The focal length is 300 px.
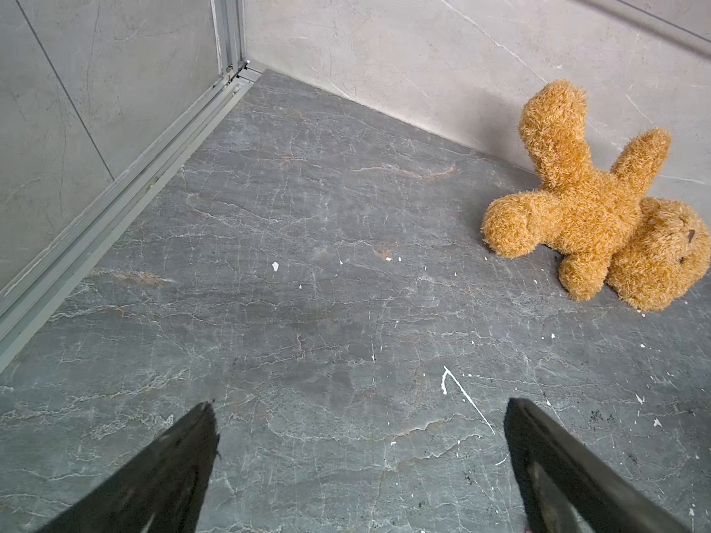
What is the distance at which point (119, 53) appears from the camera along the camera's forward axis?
12.74 inches

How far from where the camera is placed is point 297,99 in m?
0.466

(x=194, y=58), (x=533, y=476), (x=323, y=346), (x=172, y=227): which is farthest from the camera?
(x=194, y=58)

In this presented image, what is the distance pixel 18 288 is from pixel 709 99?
86.2cm

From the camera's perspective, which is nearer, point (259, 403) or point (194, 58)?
point (259, 403)

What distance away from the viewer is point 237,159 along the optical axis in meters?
0.377

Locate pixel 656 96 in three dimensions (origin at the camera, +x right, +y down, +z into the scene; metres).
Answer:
(0.435, -0.230, 0.407)

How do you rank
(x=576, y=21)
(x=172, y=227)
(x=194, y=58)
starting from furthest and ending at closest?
(x=194, y=58) → (x=576, y=21) → (x=172, y=227)

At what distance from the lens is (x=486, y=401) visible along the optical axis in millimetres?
291

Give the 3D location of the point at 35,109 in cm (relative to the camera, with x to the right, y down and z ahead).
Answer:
(-28.2, -13.0, 26.6)

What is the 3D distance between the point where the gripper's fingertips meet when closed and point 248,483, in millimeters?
182

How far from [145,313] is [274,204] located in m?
0.163

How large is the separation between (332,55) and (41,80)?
365mm

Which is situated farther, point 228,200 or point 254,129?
point 254,129

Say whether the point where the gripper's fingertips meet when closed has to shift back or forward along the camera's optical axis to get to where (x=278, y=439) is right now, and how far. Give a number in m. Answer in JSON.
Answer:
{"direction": "forward", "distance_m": 0.145}

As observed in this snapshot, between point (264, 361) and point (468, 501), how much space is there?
201mm

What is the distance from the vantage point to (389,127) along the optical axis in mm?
480

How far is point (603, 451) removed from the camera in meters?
0.290

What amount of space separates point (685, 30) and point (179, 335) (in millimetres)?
667

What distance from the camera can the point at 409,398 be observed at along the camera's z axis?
278mm

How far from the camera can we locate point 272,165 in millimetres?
384

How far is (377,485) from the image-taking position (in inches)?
9.45

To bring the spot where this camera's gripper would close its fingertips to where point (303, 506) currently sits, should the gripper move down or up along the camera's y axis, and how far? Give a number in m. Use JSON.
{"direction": "down", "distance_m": 0.117}

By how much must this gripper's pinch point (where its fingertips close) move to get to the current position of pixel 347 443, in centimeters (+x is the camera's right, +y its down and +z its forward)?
(-0.9, 8.8, 15.3)

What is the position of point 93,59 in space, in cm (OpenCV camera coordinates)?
(-26.2, -19.5, 29.8)

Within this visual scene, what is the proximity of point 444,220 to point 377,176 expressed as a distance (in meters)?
0.108

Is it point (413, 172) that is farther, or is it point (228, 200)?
point (413, 172)
